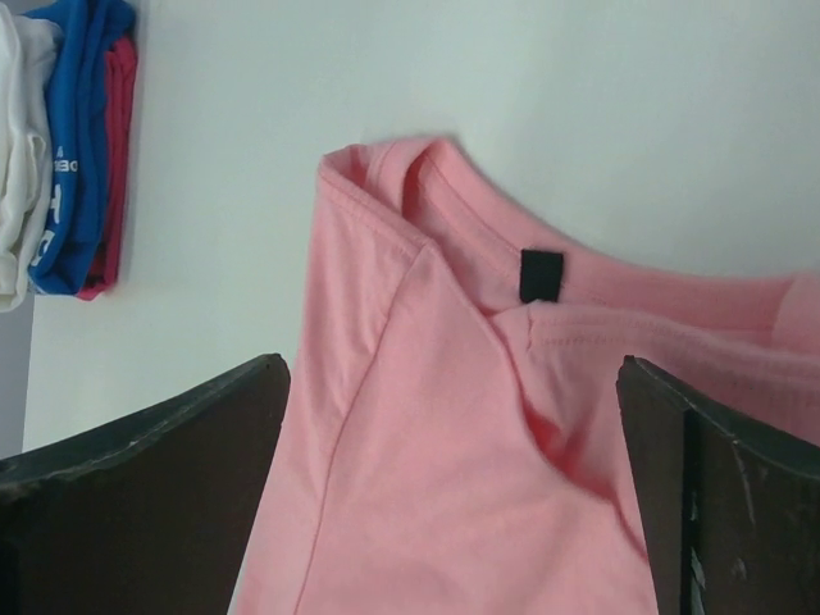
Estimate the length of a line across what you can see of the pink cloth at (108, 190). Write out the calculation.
True size: about 19.5 cm
Edge pixels: (96, 295), (127, 36)
Apparent size = sqrt((127 - 96)^2 + (295 - 36)^2) = 261 px
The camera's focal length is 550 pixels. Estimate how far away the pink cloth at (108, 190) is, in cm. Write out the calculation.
Depth = focal length * true size / apparent size = 550 * 19.5 / 261 = 41.1 cm
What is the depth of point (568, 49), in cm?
18.4
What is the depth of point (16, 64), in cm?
37.1
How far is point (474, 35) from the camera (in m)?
0.208
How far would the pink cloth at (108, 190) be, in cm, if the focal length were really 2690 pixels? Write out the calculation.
Depth = focal length * true size / apparent size = 2690 * 19.5 / 261 = 201.0 cm
